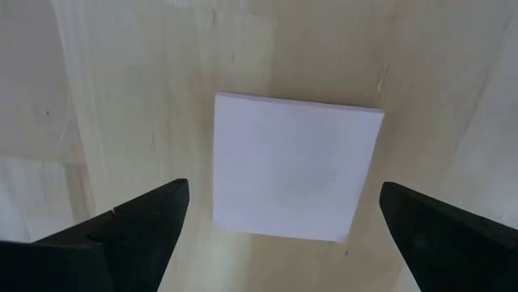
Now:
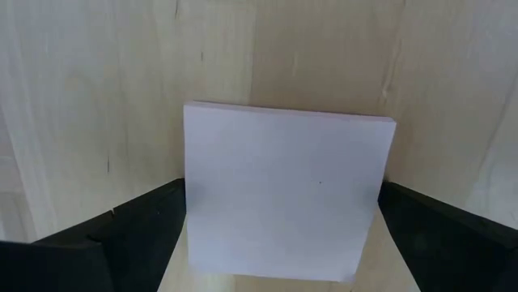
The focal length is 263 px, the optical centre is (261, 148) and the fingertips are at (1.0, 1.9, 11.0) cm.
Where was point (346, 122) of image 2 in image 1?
[343, 112]
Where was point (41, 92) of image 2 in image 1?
[104, 86]
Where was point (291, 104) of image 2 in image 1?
[302, 95]
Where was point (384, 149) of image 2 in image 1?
[372, 136]
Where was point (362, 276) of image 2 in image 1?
[355, 239]
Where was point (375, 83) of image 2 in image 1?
[371, 80]
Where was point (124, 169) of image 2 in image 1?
[165, 148]
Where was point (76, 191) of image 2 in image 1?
[126, 166]
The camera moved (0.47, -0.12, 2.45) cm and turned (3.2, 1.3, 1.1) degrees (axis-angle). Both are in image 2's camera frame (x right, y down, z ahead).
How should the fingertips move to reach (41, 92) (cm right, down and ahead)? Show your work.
Same point in image 1: (104, 86)
Lens distortion: small
Without the rotation = (104, 86) rotated by (-3.2, -1.3, -1.1) degrees = (97, 104)
Disparity in x = 97 - 41 = 56 px
Pixels from centre = 97 - 261 = -164 px
Depth = (focal length × move right - pixels from centre × move ahead) / disparity = (263 × 0.47 - (-164) × 2.45) / 56 = (123.61 - (-401.8)) / 56 = 525.41 / 56 = 9.4 cm
Right of the camera = (x - centre x) × depth / focal length = (41 - 261) × 9.4 / 263 = -7.9 cm
Down from the camera = (y - centre y) × depth / focal length = (92 - 148) × 9.4 / 263 = -2.0 cm
Offset = (right, down, depth) - fingertips = (-7.9, -2.0, 9.4) - (1.0, 1.9, 11.0) = (-8.9, -3.9, -1.6) cm
Is that point where the fingertips would close? no
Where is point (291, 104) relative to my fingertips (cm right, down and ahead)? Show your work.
Same point in image 1: (302, 95)
Lens distortion: small
Without the rotation = (302, 95) rotated by (-3.2, -1.3, -1.1) degrees = (295, 110)
Disparity in y = 110 - 104 = 6 px, too small to triangulate
Depth ≈ 9.5 cm
Right of the camera = (x - centre x) × depth / focal length = (291 - 261) × 9.5 / 263 = 1.1 cm
Down from the camera = (y - centre y) × depth / focal length = (104 - 148) × 9.5 / 263 = -1.6 cm
Offset = (right, down, depth) - fingertips = (1.1, -1.6, 9.5) - (1.0, 1.9, 11.0) = (0.1, -3.5, -1.5) cm
Is that point where the fingertips would close? no
